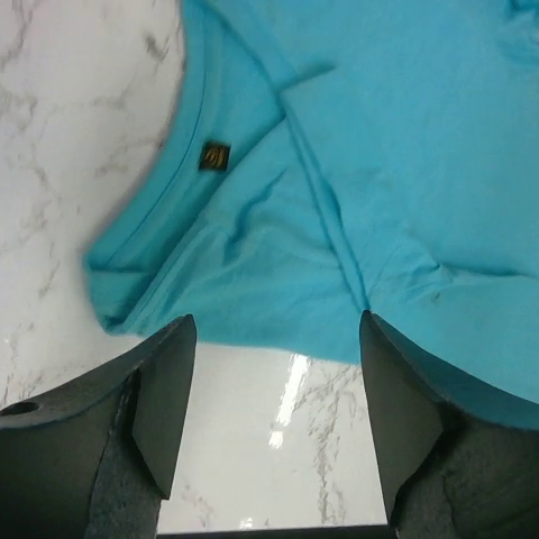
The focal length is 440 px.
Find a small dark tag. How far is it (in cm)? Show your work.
Pixel: (215, 152)
Edges: (201, 155), (228, 159)
Size in the image = sqrt((228 - 201)**2 + (159 - 155)**2) = 27 px
Real size ~ 1.5 cm
Distance from the camera = focal length * real size / size in the image = 440 * 1.5 / 27 = 24.4 cm
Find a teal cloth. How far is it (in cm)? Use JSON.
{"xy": [429, 174], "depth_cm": 33.6}
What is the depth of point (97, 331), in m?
0.243
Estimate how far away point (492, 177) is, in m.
0.373
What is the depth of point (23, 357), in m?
0.228
